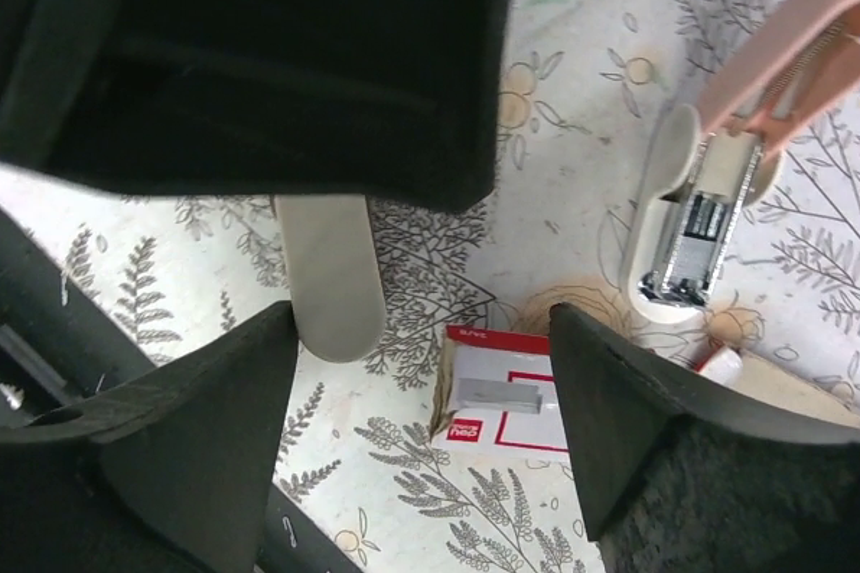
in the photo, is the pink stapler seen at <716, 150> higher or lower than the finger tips higher
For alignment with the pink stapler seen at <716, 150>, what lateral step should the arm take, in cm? 8.2 centimeters to the right
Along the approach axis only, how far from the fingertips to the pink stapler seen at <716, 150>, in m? ~0.041 meters
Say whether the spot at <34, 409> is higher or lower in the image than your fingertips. lower
